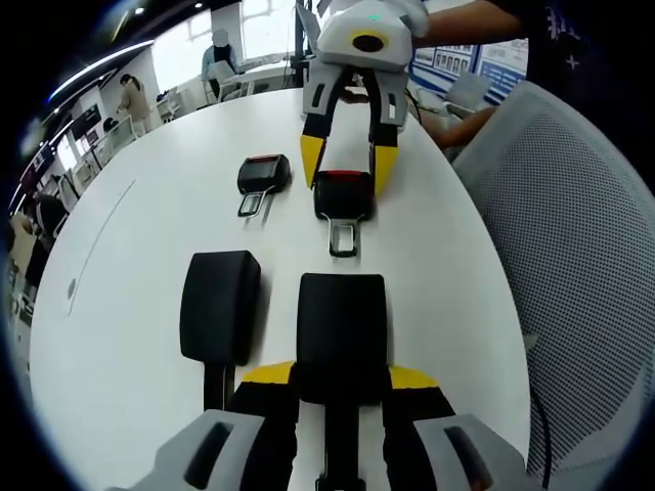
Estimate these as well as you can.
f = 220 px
Query: Okay, the spot at pixel column 430, row 101 versus the spot at pixel column 475, row 283: which one's closer to the camera? Return JSON.
Result: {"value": "spot at pixel column 475, row 283"}
Query: Please tell me the depth of the spot at pixel column 304, row 267 as seen from the camera. Use metres. Return JSON.
Result: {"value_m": 0.163}
Query: Would you say the spot at pixel column 338, row 127 sits under 0.46 m away from the camera? Return JSON.
Result: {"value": true}
Query: So how far away from us is the spot at pixel column 413, row 169 in this picture? Use metres. Return JSON.
Result: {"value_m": 0.235}
Query: Compute the depth of the spot at pixel column 311, row 80 in camera coordinates. Use metres. Return JSON.
Result: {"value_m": 0.146}
